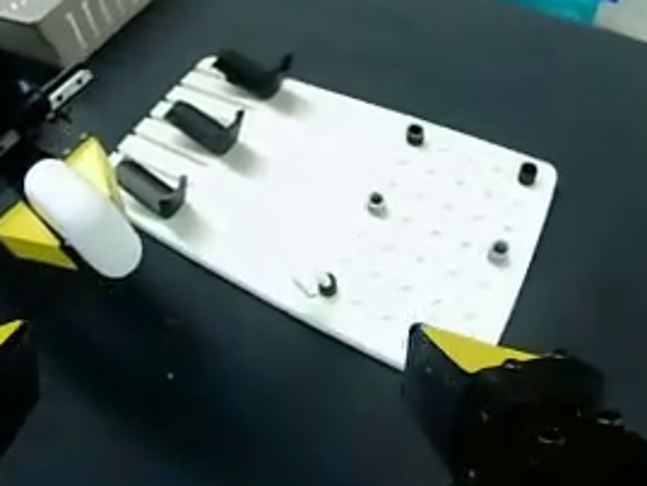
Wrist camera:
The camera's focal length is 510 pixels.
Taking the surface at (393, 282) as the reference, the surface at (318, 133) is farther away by 61 millimetres.
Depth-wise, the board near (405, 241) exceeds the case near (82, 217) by 127 millimetres.
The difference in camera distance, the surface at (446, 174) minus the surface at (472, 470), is 229 millimetres.
